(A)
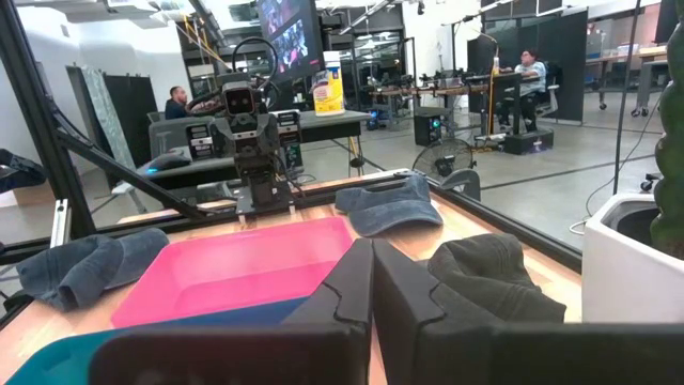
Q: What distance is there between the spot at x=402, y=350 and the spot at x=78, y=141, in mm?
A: 783
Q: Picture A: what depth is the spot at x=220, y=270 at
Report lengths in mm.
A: 509
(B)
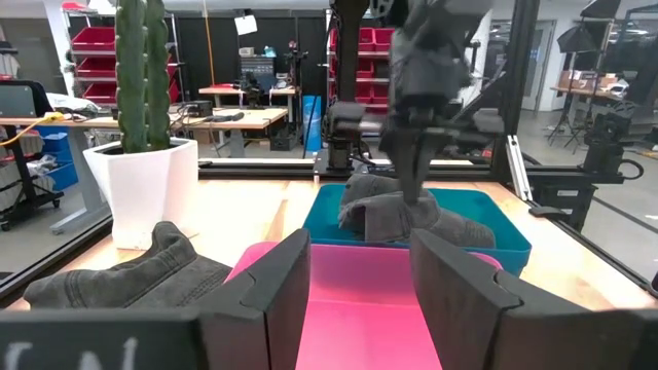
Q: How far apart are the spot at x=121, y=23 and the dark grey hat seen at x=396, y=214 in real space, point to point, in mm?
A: 397
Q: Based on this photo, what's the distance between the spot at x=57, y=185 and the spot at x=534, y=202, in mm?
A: 3513
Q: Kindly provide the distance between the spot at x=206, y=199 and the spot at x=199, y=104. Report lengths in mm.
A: 1665
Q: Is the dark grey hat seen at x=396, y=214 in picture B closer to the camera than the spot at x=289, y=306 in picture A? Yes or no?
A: No
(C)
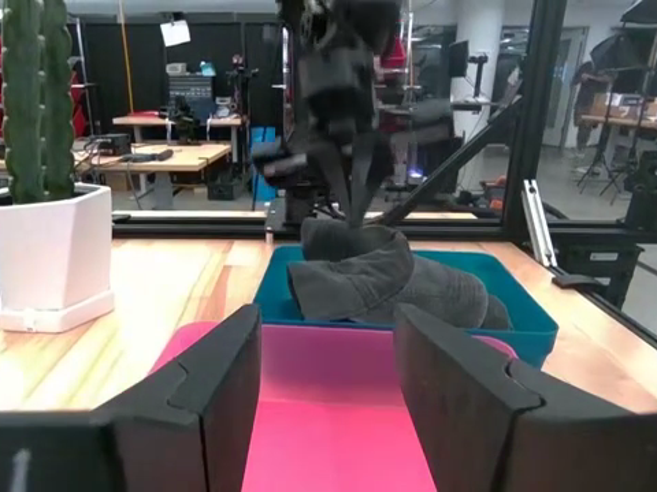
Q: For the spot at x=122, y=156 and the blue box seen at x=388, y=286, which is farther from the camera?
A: spot at x=122, y=156
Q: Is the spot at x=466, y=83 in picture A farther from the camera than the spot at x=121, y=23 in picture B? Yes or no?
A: Yes
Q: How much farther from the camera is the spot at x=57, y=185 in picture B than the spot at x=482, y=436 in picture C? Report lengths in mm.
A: 2755
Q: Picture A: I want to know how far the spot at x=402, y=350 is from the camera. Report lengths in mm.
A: 72
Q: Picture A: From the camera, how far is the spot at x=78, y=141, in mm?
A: 651
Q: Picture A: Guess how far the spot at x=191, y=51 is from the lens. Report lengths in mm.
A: 4622
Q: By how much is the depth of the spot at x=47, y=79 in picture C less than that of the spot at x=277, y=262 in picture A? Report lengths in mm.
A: 118
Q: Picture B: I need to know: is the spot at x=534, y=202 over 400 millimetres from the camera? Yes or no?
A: Yes
